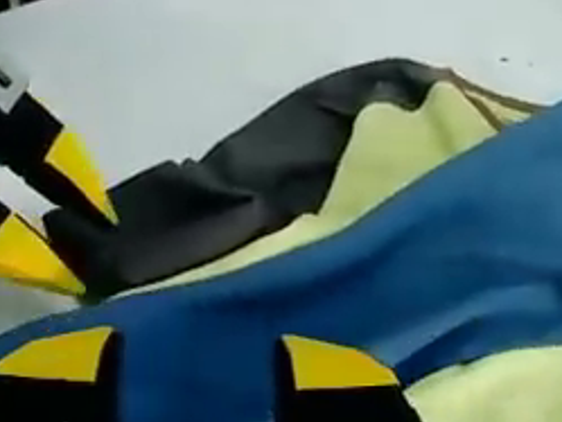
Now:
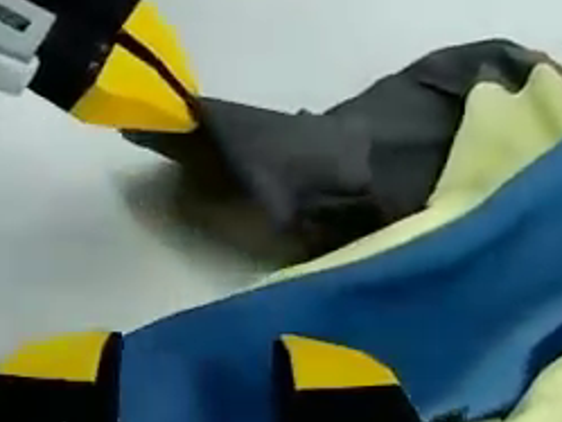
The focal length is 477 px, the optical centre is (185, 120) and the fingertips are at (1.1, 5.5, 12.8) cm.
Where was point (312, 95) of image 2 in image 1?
[208, 119]
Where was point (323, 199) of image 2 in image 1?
[199, 225]
